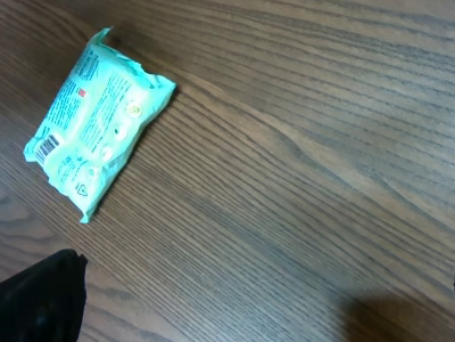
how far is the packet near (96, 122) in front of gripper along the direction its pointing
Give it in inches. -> 6.6in
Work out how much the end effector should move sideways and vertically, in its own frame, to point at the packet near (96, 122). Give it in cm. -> Left by 13.2cm, down by 2.9cm
